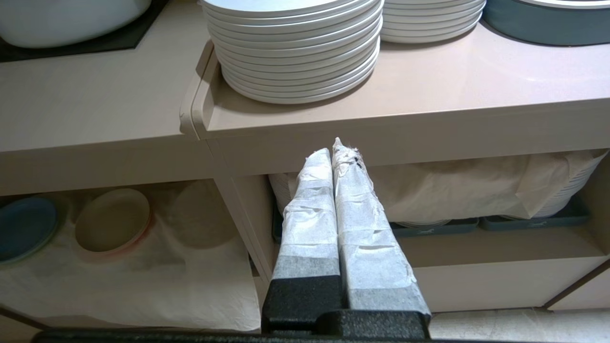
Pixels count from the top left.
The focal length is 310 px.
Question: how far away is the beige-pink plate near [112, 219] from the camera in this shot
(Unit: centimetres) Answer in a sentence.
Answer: The camera sees the beige-pink plate near [112, 219] at a depth of 83.2 cm.

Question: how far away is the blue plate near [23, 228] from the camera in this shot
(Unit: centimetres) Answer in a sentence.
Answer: The camera sees the blue plate near [23, 228] at a depth of 83.8 cm.

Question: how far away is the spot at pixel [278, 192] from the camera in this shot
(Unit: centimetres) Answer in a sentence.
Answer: The camera sees the spot at pixel [278, 192] at a depth of 69.3 cm.

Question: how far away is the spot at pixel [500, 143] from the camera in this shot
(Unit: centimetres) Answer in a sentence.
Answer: The camera sees the spot at pixel [500, 143] at a depth of 42.8 cm.

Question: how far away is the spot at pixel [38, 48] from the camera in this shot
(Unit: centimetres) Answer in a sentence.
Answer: The camera sees the spot at pixel [38, 48] at a depth of 61.1 cm.

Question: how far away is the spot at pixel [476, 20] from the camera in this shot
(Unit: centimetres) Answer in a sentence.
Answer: The camera sees the spot at pixel [476, 20] at a depth of 48.9 cm.

